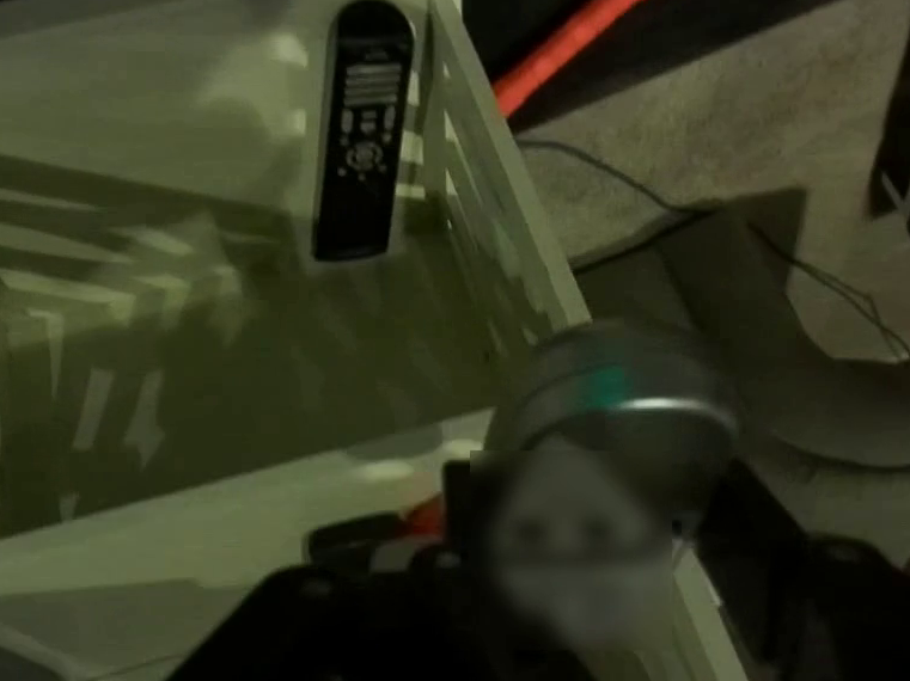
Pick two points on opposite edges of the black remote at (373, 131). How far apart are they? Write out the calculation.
True size: about 5.7 cm
Edges: (323, 127), (401, 134)
Size in the image = sqrt((401 - 323)^2 + (134 - 127)^2) = 78 px
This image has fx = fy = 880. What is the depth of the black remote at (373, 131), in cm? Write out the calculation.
Distance = focal length * true size / size in the image = 880 * 5.7 / 78 = 64.3 cm
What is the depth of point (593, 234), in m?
1.73
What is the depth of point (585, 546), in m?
0.17
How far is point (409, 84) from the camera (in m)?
0.60
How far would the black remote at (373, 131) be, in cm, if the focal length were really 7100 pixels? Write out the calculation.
Distance = focal length * true size / size in the image = 7100 * 5.7 / 78 = 518.8 cm
